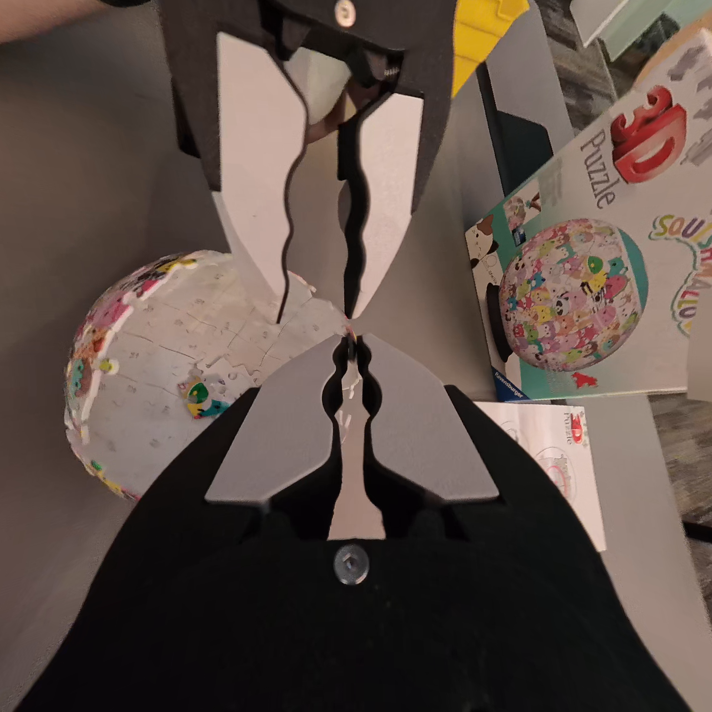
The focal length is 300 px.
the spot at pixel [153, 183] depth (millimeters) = 232
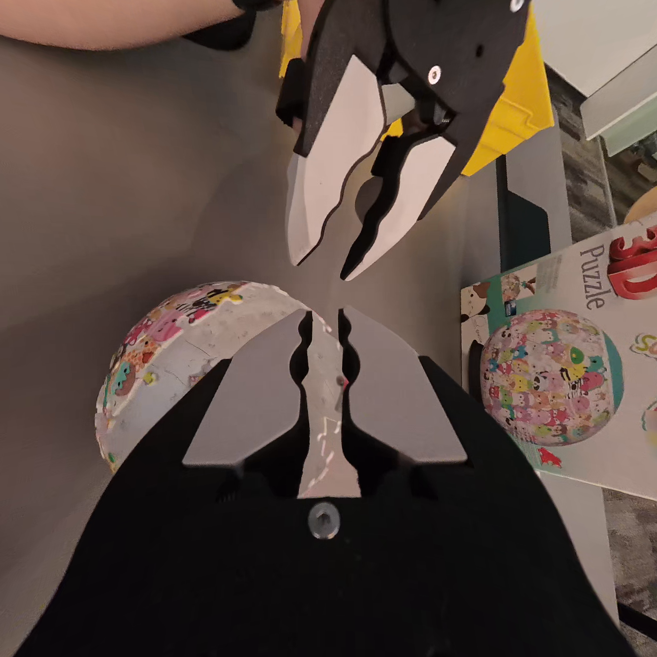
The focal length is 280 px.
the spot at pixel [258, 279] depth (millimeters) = 252
